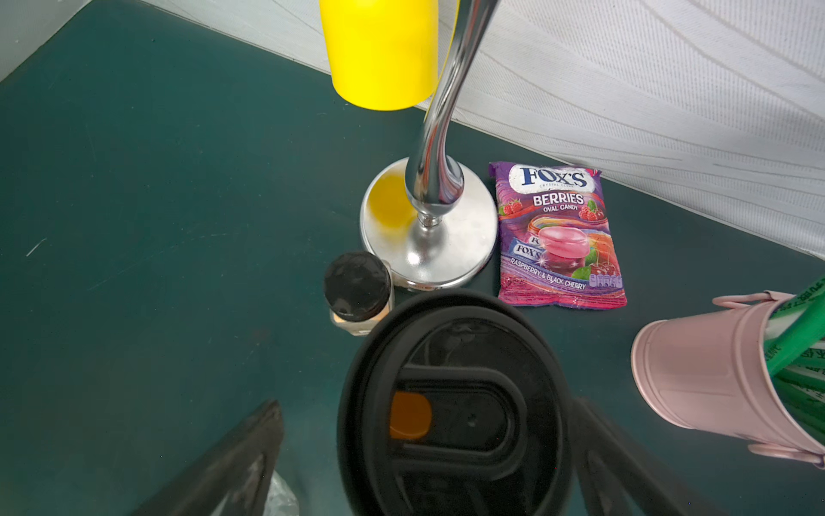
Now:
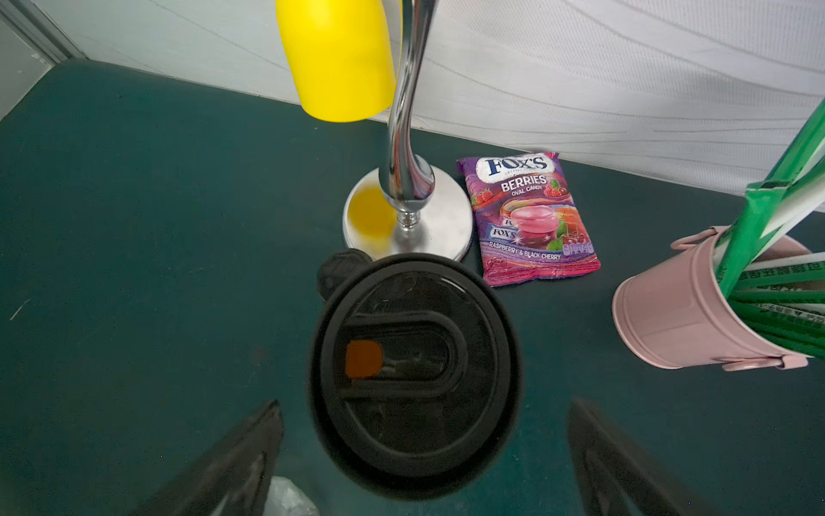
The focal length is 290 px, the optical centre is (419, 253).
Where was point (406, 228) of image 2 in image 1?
[425, 228]
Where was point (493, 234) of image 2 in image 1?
[516, 250]
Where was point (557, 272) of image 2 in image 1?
[579, 302]
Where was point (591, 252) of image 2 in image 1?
[619, 286]
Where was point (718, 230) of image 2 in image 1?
[775, 297]
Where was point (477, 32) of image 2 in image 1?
[536, 25]
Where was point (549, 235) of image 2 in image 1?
[577, 262]
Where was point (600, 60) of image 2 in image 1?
[671, 77]
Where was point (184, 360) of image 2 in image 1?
[185, 327]
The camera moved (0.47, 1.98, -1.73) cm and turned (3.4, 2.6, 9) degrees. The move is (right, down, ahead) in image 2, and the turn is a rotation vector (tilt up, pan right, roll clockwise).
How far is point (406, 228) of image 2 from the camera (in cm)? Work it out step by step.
Match in image 1: (425, 228)
Lens distortion: small
Corrected for the turn = (425, 228) rotated by (-3.4, -2.6, -9) degrees = (409, 246)
Disparity in y = 246 - 228 = 18 px
Pixels from centre = 246 - 253 = -7 px
Depth = (focal length * move down - pixels from centre * move ahead) / disparity = (290 * 1.98 - (-7) * (-1.73)) / 18 = (574.2 - 12.11) / 18 = 562.09 / 18 = 31.2 cm
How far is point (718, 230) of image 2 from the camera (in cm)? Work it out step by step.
Match in image 1: (775, 297)
Lens distortion: small
Corrected for the turn = (775, 297) rotated by (-3.4, -2.6, -9) degrees = (749, 259)
Disparity in x = 749 - 718 = 31 px
Pixels from centre = 749 - 419 = 330 px
Depth = (focal length * move right - pixels from centre * move ahead) / disparity = (290 * 0.47 - 330 * (-1.73)) / 31 = (136.3 - (-570.9)) / 31 = 707.2 / 31 = 22.8 cm
